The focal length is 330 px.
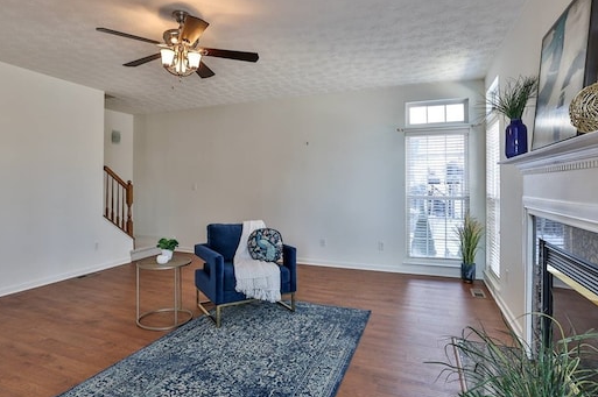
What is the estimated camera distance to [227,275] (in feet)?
10.3

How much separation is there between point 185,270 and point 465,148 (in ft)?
14.5

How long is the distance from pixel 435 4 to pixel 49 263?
5255mm

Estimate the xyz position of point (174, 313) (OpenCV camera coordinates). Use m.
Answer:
(-1.26, 1.16, 3.37)

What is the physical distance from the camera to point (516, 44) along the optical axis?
2895 mm

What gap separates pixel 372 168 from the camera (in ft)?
16.4

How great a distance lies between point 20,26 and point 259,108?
3.31 m

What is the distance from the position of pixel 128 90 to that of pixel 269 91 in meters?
2.09

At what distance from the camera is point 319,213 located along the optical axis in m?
5.33

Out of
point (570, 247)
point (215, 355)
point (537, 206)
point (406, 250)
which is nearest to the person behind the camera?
point (570, 247)

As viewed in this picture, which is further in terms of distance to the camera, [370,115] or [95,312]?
[370,115]

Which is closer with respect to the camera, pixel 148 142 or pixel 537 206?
pixel 537 206

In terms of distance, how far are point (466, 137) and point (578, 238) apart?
3228 millimetres

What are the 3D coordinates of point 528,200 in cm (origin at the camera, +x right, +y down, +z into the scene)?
(151, 1, 223)

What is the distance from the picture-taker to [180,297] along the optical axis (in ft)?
11.7

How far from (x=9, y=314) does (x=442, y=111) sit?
5638 mm

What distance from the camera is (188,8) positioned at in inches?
100

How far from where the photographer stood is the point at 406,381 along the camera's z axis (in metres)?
2.27

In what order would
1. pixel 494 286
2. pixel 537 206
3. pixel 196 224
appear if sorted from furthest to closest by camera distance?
pixel 196 224
pixel 494 286
pixel 537 206

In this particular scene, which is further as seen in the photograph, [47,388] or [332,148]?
[332,148]

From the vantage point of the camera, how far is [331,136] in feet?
17.0

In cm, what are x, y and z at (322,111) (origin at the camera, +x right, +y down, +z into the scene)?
(37, -139, 521)

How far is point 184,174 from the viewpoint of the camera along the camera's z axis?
20.6ft
